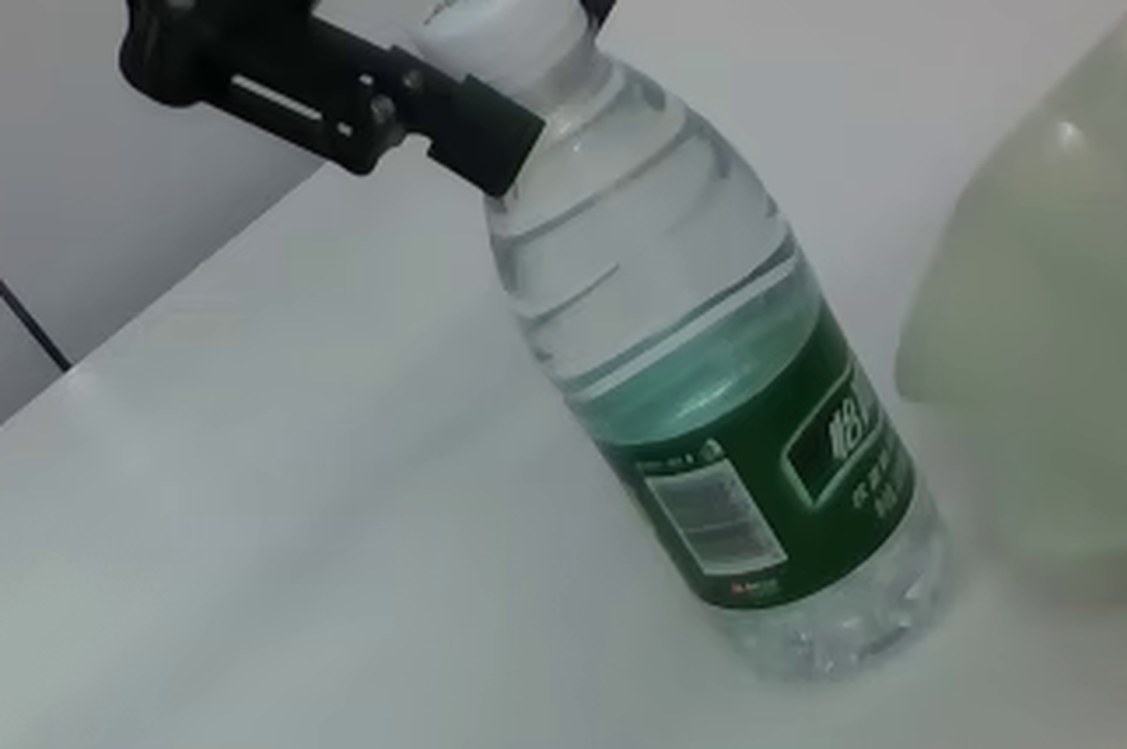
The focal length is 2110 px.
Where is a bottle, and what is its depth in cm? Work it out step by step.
Pixel: (663, 295)
Edge pixels: (562, 387), (790, 230)
Apparent size = sqrt((790 - 562)^2 + (387 - 230)^2) = 277 px
Real size ≈ 5.7 cm
Depth = focal length * real size / apparent size = 2110 * 5.7 / 277 = 43.4 cm
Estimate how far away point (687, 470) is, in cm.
45.6
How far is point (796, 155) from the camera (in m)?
0.67
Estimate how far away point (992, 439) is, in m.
0.45
